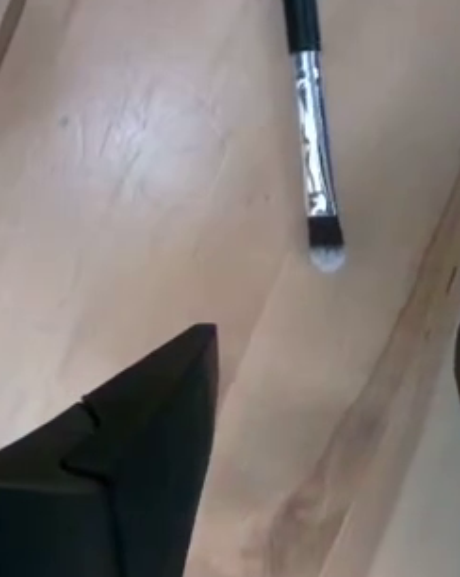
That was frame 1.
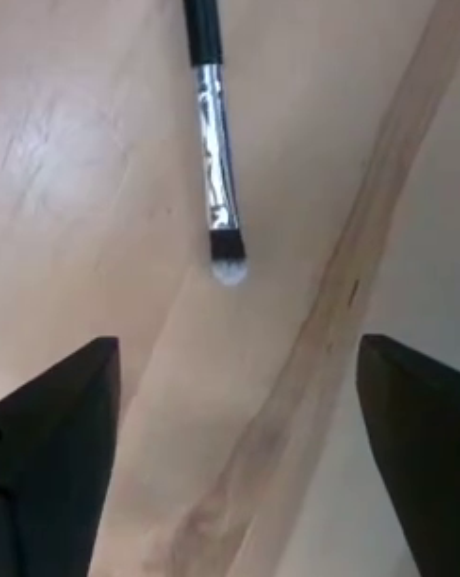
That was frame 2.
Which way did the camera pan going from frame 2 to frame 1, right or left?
left
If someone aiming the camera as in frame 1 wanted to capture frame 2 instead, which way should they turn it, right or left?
right
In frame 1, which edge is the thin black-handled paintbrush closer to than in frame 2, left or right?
right
